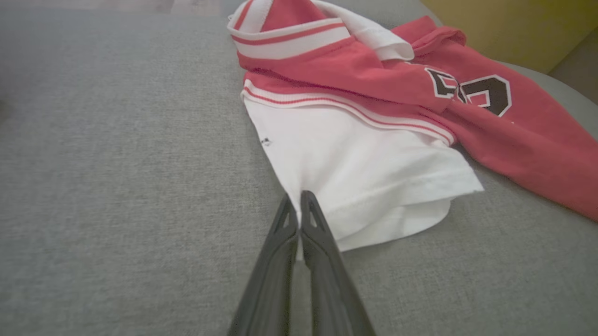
| the surface at (116,301) depth value (inches) | 3.5 |
| the surface at (217,97) depth (inches) | 6.5 |
| the surface at (409,114)/the surface at (129,316) farther from lens | surface at (409,114) |
| range to the surface at (195,182) (inches) | 4.9 |
| depth order the surface at (373,142) vs the surface at (372,190) - farther | surface at (373,142) |
| real distance the surface at (217,97) to the surface at (373,142) (inches) | 4.5 |
